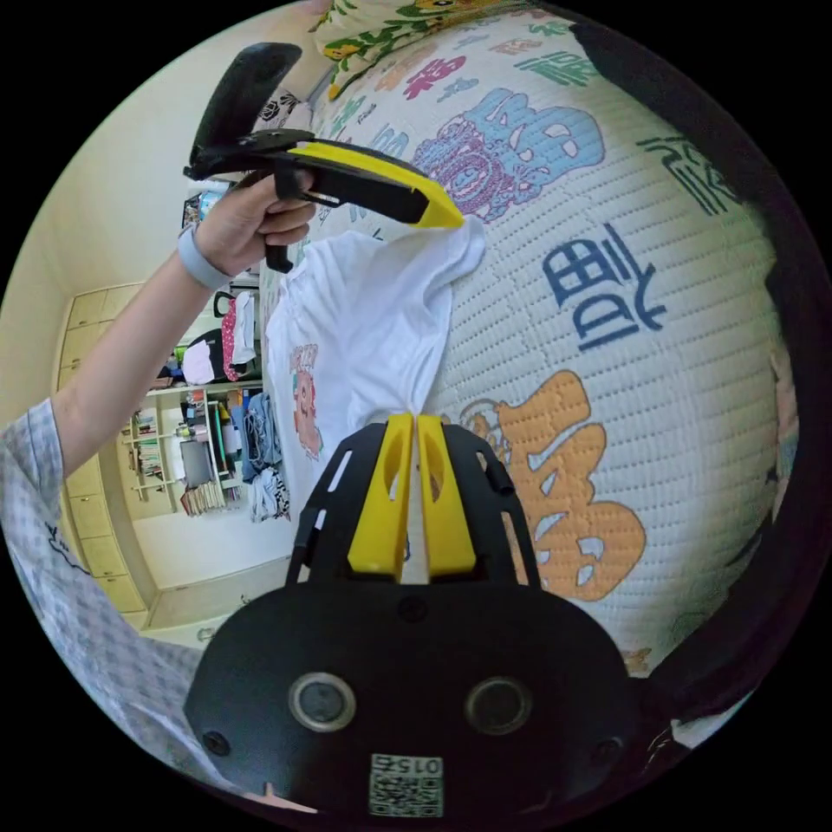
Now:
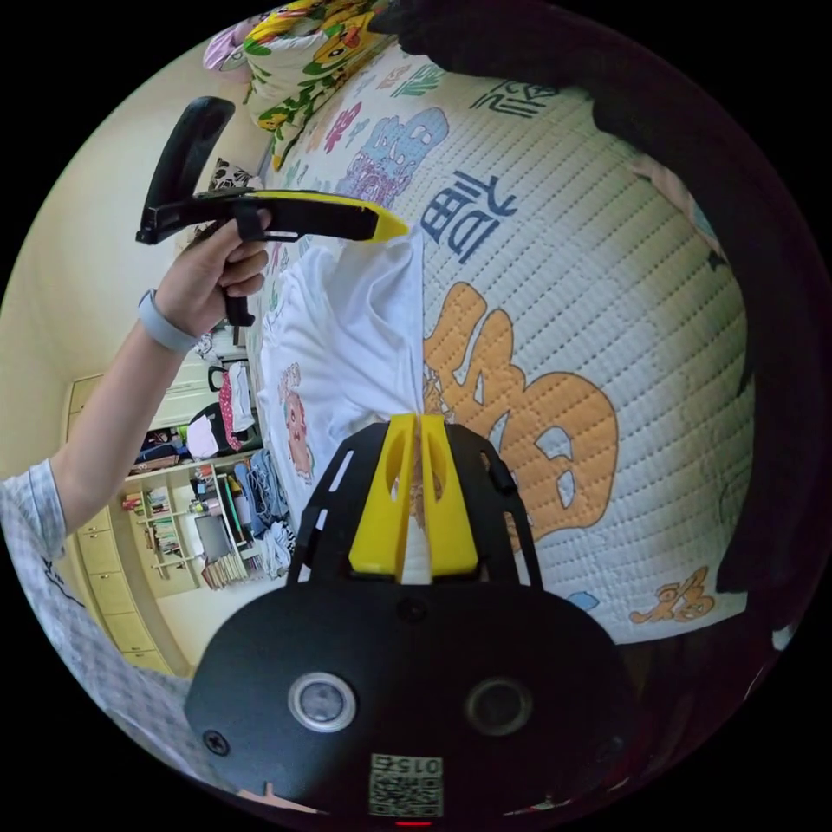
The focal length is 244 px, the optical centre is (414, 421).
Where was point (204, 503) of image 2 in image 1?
[192, 428]
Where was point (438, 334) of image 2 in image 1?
[526, 410]
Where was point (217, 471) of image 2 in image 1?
[209, 397]
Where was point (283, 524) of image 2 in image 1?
[274, 472]
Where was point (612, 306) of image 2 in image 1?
[688, 477]
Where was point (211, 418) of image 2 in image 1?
[210, 343]
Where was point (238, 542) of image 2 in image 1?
[221, 471]
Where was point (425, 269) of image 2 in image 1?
[534, 327]
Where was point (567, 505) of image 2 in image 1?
[578, 587]
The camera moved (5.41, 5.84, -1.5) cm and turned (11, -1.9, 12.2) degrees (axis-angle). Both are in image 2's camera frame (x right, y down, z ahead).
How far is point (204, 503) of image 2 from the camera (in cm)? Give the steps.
Same point in image 1: (192, 428)
Lens distortion: too large to triangulate
Depth by eye ≈ 181.4 cm
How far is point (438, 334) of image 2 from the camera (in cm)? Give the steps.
Same point in image 1: (526, 410)
Lens distortion: small
With the camera's turn undone = (526, 410) rotated by (-11, 1.9, -12.2) degrees = (536, 432)
Shift in x = 536 − 438 = 98 px
Pixels from centre = 536 − 414 = 122 px
Depth = (focal length × move right − pixels from centre × move ahead) / shift = (244 × 5.41 − 122 × (-1.5)) / 98 = (1320.04 − (-183)) / 98 = 1503.04 / 98 = 15.3 cm
